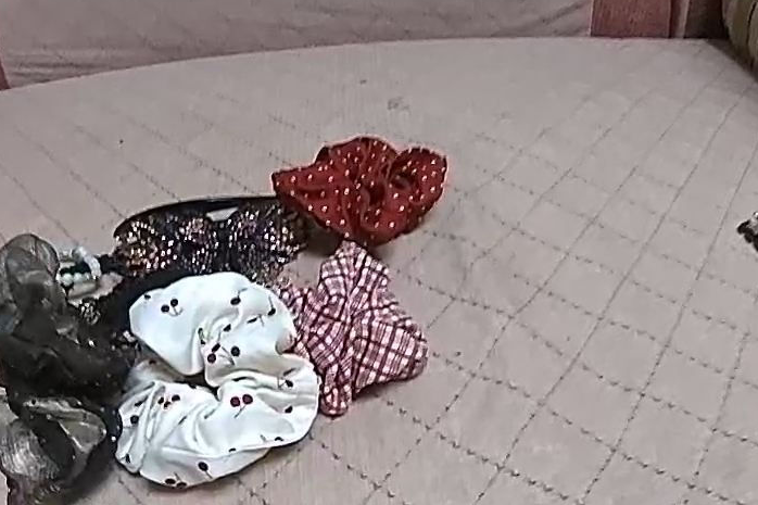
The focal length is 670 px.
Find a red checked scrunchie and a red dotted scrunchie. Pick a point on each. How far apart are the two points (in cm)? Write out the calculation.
Red checked scrunchie: at (363, 333), depth ≈ 26.8 cm
Red dotted scrunchie: at (363, 189), depth ≈ 32.7 cm
Gap across the image ≈ 7.2 cm
Depth gap = 32.7 − 26.8 = 5.9 cm
Distance = √(gap across the image² + depth gap²) = √(7.2² + 5.9²) = 9.3 cm
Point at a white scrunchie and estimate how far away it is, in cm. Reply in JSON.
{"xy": [222, 389], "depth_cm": 23.3}
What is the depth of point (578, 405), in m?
0.27
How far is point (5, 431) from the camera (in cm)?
22.7
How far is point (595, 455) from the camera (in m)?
0.25
